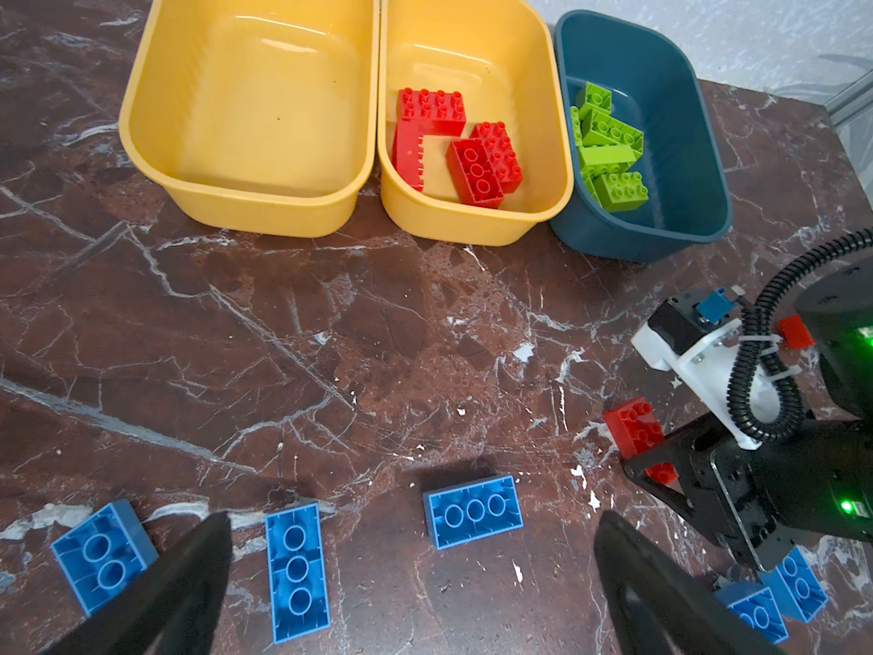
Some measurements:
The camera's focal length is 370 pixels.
### From the viewpoint of the camera, is the red lego seen at (474, 178) to the right or left of the blue lego seen at (103, 553)?
right

### Which direction, right or left, gets the red lego seen at (474, 178) over to the outer yellow tub seen at (248, 110)?
left

### Depth check: is the blue lego seen at (103, 553) closer to or farther from the camera than the red lego seen at (474, 178) is? Answer closer or farther.
closer

